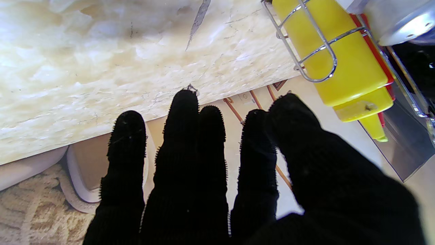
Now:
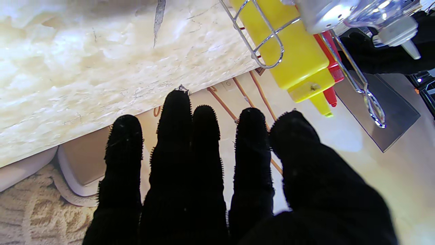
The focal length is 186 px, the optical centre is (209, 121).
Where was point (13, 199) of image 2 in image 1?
[15, 199]
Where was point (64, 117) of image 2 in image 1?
[81, 116]
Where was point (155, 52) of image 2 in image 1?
[185, 56]
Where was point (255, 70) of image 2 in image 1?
[273, 84]
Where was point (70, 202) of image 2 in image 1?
[75, 207]
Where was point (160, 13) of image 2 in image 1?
[201, 13]
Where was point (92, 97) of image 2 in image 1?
[114, 97]
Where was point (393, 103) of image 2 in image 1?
[413, 130]
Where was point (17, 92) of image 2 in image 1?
[39, 85]
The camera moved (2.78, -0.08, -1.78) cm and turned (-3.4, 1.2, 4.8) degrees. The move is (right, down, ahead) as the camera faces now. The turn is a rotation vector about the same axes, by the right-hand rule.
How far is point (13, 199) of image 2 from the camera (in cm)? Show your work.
In image 1: (15, 199)
Lens distortion: too large to triangulate
Depth by eye: about 27.9 cm
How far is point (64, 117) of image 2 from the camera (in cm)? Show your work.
In image 1: (81, 116)
Lens distortion: small
Corrected for the turn = (81, 116) rotated by (3.4, -1.2, -4.8) degrees = (75, 116)
Parallax in x = 75 - 64 = 11 px
Pixels from centre = 75 - 209 = -134 px
Depth = (focal length * move right - pixels from centre * move ahead) / parallax = (186 * 2.78 - (-134) * (-1.78)) / 11 = (517.08 - 238.52) / 11 = 278.56 / 11 = 25.3 cm
